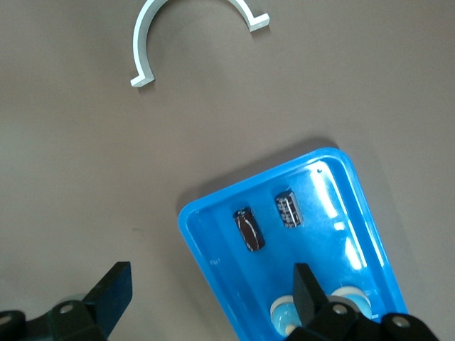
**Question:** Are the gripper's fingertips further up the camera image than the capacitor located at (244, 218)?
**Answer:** no

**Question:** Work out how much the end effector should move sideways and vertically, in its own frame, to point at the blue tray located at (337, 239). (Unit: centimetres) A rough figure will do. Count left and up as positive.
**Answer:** (-18, -6)

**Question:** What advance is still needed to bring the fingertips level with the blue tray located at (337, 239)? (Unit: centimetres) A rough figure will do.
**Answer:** 26

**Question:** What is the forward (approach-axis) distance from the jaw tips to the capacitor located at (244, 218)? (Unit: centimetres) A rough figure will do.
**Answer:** 24

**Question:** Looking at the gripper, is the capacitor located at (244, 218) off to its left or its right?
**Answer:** right

